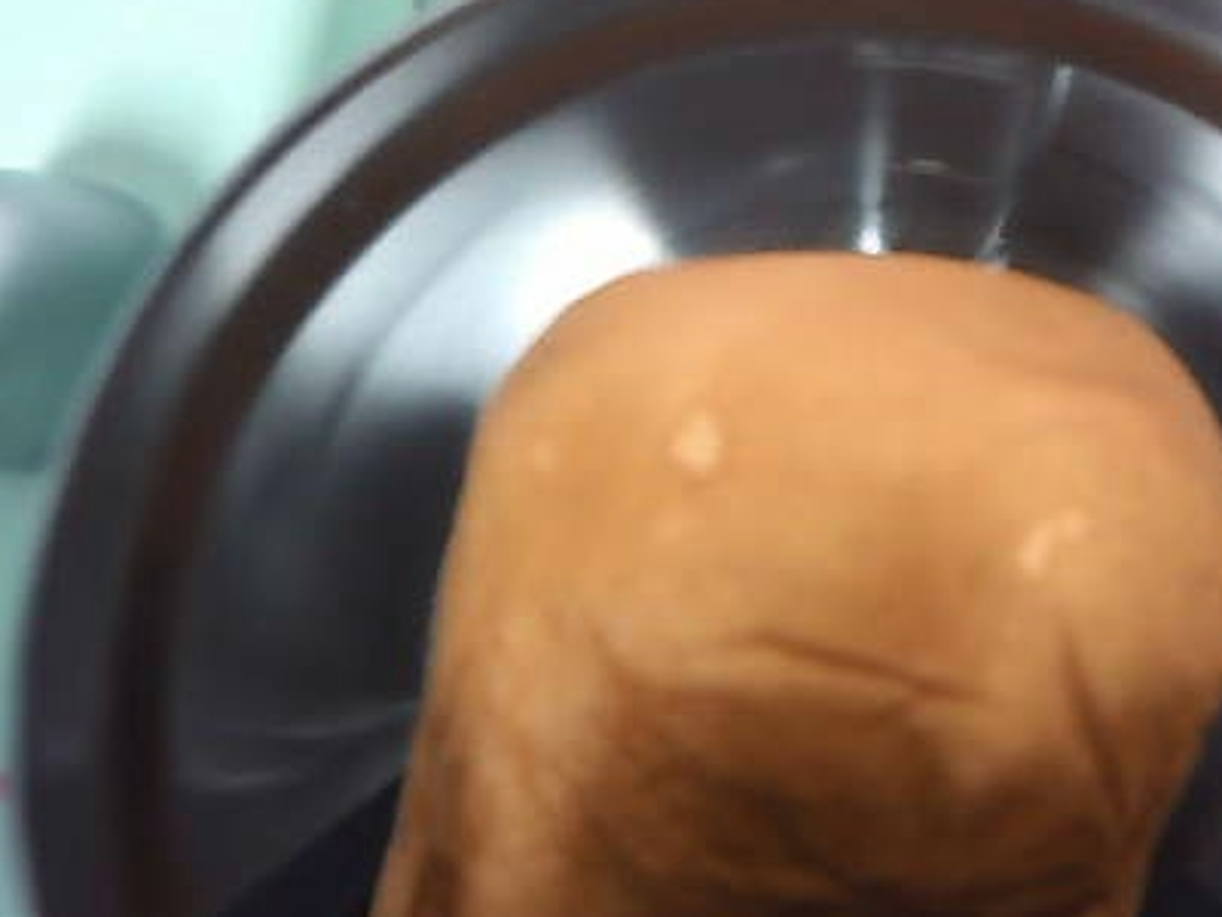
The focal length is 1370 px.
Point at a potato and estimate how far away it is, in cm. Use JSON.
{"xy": [817, 716], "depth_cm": 6.7}
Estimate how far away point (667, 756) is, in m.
0.068
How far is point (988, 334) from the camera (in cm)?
7.4
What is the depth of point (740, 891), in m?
0.070
